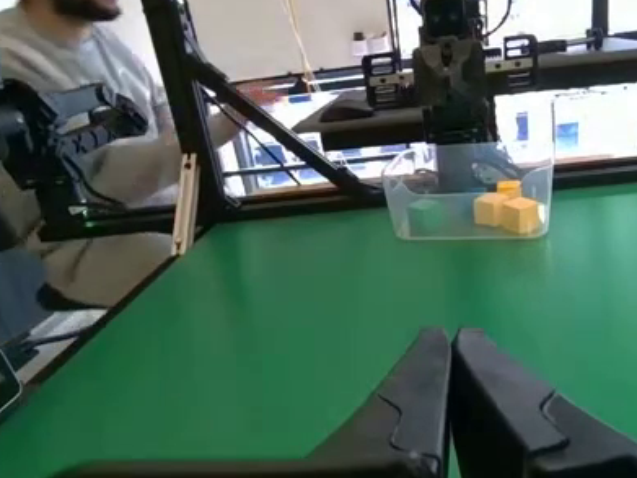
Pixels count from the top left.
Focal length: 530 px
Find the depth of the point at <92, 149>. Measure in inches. The depth is 33.6 inches.
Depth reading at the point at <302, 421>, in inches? 14.0 inches from the camera.
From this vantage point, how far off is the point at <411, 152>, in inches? About 28.0 inches from the camera.
